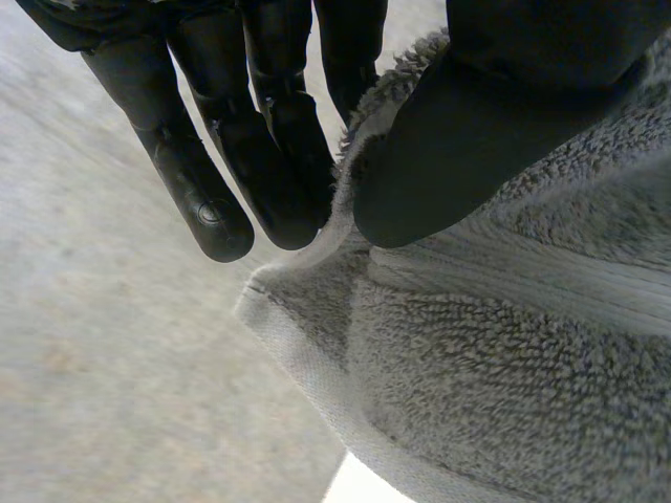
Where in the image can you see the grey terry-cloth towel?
[503, 346]

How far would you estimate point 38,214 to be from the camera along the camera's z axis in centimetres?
55.4

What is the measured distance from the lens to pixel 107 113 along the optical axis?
0.614m

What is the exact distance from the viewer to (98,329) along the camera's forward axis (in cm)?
54.8

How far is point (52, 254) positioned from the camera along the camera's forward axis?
550 mm

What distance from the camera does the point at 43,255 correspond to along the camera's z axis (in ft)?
1.791

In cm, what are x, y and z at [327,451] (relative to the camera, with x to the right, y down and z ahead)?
(-1.3, 29.2, 61.0)

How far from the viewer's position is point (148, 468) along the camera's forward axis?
20.95 inches

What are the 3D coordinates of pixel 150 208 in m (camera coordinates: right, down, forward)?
(-0.274, -0.069, 0.604)

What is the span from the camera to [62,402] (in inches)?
20.37

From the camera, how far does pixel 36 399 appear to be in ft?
1.671

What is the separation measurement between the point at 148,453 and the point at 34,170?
416 millimetres

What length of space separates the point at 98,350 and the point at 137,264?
125 mm

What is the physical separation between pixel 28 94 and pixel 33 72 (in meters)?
0.036

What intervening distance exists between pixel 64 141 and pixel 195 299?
0.962 feet
